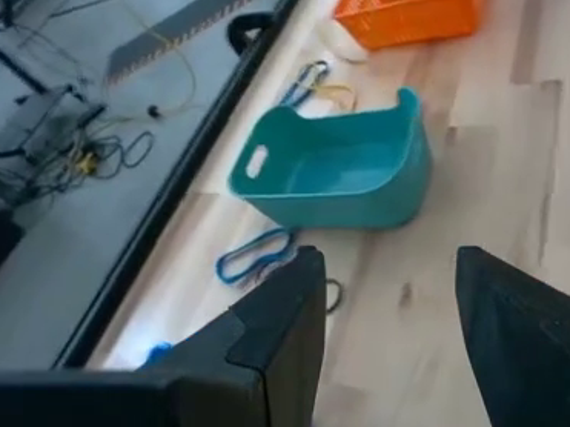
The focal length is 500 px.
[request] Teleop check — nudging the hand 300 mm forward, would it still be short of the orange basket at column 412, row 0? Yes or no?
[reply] yes
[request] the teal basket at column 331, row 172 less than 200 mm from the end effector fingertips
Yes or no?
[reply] no
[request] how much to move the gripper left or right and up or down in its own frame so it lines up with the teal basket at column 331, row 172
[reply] left: 25 mm, then down: 89 mm
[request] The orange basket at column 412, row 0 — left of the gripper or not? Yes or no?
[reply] no
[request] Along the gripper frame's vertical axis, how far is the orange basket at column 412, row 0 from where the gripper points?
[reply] up: 54 mm
